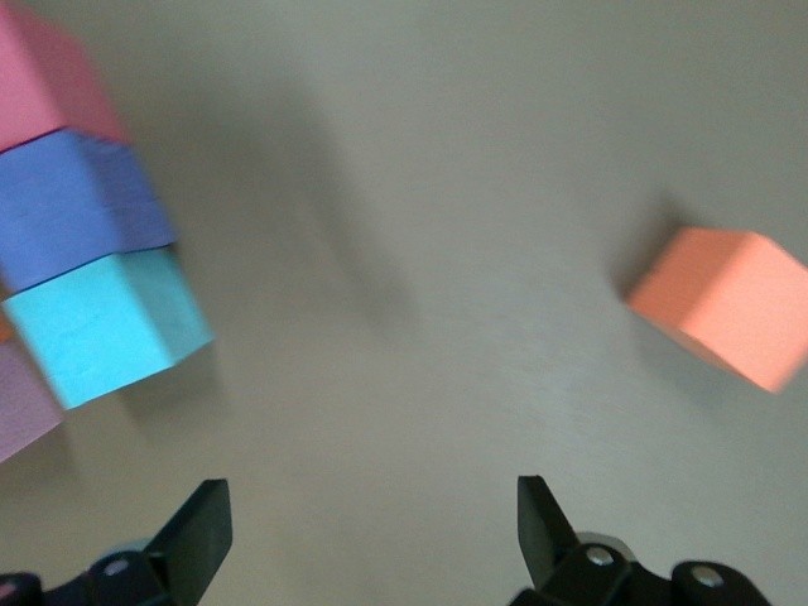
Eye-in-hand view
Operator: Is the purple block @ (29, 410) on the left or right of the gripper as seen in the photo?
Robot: It's left for the purple block @ (29, 410).
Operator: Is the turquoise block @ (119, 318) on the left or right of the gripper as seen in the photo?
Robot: It's left for the turquoise block @ (119, 318).
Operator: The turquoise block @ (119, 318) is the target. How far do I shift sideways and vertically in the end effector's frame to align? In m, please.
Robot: Move the gripper 0.126 m to the left and 0.045 m up.
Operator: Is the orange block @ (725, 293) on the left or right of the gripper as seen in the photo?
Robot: It's right for the orange block @ (725, 293).
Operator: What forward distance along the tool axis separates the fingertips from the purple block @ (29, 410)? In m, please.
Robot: 0.121 m or so.
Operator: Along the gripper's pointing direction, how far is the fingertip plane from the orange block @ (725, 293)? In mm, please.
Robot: 86 mm in the pointing direction.
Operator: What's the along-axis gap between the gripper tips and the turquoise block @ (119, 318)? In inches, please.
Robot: 3.0 in or so.
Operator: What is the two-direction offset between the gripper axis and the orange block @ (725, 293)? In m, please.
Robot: To line the gripper up with the orange block @ (725, 293) in its own frame, it should move 0.173 m to the right and 0.056 m up.
